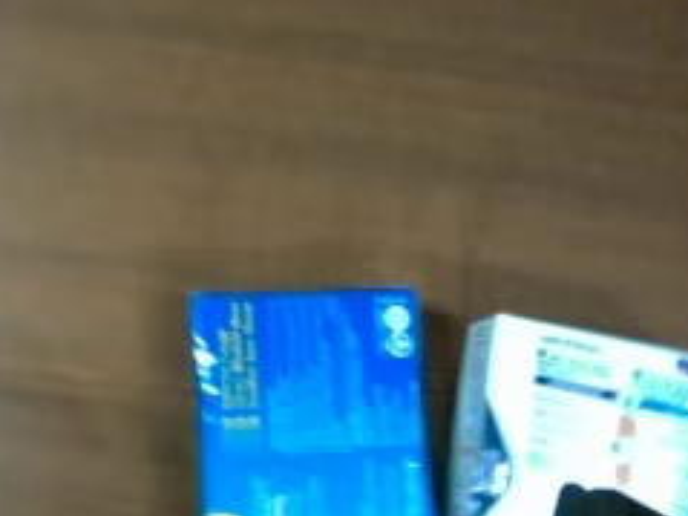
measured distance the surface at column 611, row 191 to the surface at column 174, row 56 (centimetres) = 18.5
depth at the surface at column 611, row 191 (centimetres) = 40.6
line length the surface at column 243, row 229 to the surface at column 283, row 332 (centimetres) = 5.5
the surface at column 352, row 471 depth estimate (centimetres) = 33.7
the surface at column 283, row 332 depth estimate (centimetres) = 34.3
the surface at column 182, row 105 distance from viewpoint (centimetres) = 38.4
